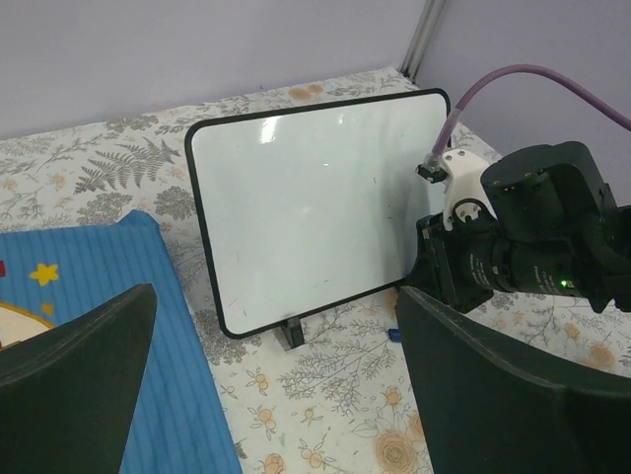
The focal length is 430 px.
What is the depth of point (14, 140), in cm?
59.9
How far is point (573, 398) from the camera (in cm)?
6.0
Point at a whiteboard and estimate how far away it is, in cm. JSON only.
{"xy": [315, 197], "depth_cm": 40.7}
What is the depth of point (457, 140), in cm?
75.1
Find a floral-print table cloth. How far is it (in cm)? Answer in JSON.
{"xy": [317, 402], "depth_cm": 41.8}
